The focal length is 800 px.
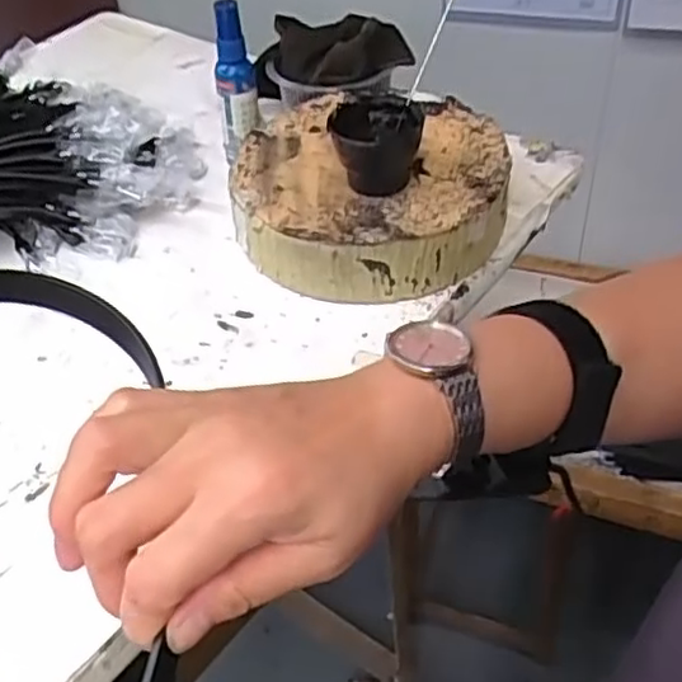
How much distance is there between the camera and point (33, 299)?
329 mm

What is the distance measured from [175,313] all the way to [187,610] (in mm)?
339

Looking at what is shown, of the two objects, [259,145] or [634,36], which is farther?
[634,36]

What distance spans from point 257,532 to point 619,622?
45.99 inches

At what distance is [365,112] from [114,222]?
20.7cm

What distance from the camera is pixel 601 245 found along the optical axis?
1.114 meters

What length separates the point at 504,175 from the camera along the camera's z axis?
55.5 cm

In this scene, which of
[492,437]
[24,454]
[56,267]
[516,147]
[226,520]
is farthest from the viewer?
[516,147]

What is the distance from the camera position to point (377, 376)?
0.990 feet

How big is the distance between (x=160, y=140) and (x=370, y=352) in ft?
0.956

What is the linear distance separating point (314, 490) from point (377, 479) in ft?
0.082

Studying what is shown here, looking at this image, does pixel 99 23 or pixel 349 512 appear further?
pixel 99 23

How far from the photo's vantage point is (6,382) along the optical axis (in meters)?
0.530

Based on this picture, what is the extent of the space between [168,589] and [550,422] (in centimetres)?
16.5

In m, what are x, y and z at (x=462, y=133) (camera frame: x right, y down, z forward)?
(0.089, -0.151, 0.596)

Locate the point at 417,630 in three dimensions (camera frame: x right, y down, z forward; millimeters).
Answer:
(134, 510, 1392)

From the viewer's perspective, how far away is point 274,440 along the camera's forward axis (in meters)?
0.257

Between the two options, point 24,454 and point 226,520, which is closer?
point 226,520

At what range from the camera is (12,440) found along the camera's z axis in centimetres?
49.0

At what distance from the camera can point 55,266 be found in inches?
22.99

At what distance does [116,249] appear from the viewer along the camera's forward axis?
60.5 centimetres

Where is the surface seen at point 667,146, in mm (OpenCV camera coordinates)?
(398, -236, 1001)

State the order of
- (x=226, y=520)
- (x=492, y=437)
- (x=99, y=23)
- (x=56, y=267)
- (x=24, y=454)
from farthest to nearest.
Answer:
(x=99, y=23) → (x=56, y=267) → (x=24, y=454) → (x=492, y=437) → (x=226, y=520)
